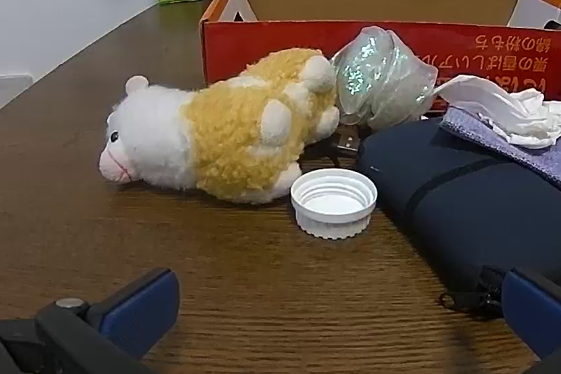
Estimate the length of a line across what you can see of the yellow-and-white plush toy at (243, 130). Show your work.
Actual size ≈ 13.5 cm
Edge pixels: (100, 156), (338, 114)
Size in pixels = sqrt((338 - 100)^2 + (156 - 114)^2) = 242 px
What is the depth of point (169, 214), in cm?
25.0
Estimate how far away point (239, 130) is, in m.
0.23
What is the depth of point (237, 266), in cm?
21.7
